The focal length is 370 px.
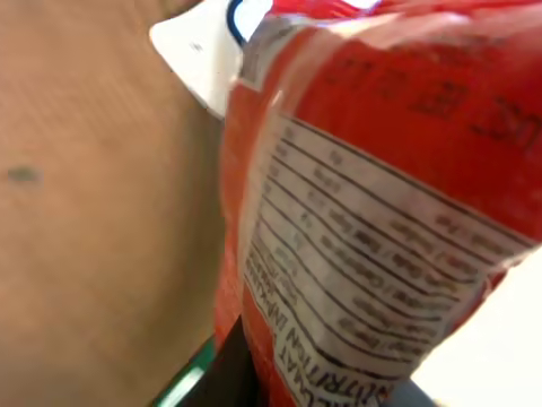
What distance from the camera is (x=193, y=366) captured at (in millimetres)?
360

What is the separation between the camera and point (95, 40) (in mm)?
229

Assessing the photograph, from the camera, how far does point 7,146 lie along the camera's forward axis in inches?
8.53

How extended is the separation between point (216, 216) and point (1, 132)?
0.166 metres

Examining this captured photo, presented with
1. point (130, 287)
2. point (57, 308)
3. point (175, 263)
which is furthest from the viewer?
point (175, 263)

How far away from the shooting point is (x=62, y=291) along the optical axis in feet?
0.858

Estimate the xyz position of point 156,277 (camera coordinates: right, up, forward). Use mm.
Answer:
(-94, -61, 309)

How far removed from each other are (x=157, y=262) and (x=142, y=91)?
13.5 centimetres

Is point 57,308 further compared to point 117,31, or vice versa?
point 57,308

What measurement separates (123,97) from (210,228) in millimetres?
132

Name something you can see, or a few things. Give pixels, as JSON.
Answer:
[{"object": "red packet", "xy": [388, 193]}]

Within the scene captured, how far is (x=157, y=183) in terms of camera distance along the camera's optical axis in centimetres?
28.5

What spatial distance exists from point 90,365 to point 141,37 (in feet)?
0.808

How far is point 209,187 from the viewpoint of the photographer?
31.7 centimetres

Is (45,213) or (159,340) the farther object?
(159,340)

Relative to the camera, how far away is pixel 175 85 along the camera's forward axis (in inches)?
10.66

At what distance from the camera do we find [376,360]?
0.189 ft

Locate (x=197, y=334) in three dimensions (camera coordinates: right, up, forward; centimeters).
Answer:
(-7.1, -12.6, 35.9)
